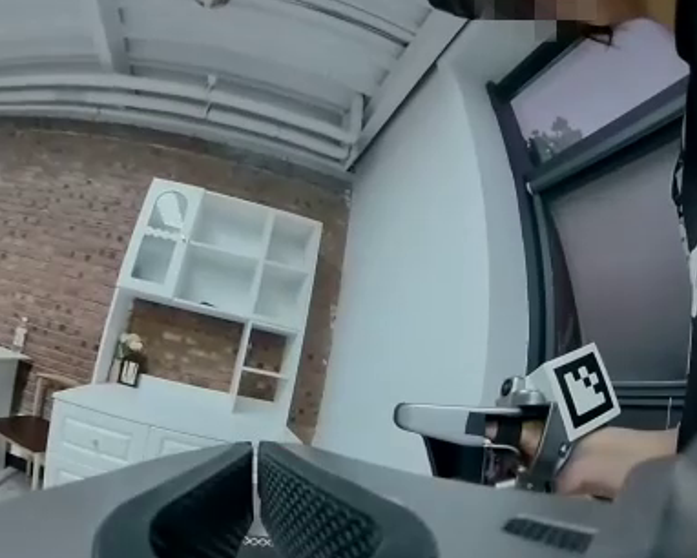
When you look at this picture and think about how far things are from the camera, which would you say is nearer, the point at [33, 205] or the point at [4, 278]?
The point at [4, 278].
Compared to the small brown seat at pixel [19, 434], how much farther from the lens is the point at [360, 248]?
1.31 meters.
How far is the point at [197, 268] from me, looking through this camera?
1.42 meters.
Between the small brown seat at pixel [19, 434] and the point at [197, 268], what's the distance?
1.33 meters.
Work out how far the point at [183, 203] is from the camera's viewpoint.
1.25 meters.
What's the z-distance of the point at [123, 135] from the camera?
1.41 meters.
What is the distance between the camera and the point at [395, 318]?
1.29 meters.
